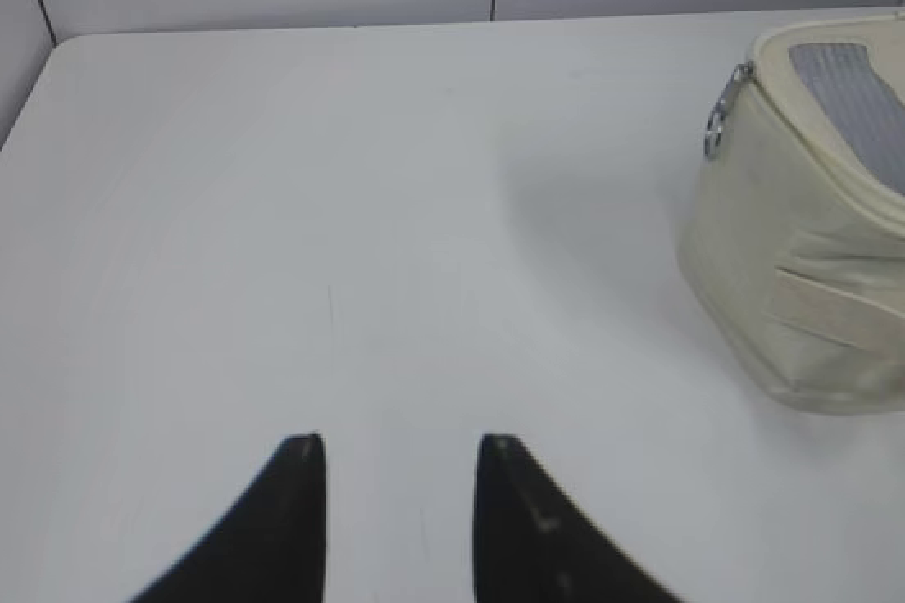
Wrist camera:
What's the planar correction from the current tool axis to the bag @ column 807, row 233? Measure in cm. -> right by 17.8 cm; down by 3.3 cm
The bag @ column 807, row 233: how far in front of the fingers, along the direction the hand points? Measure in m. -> 0.232 m
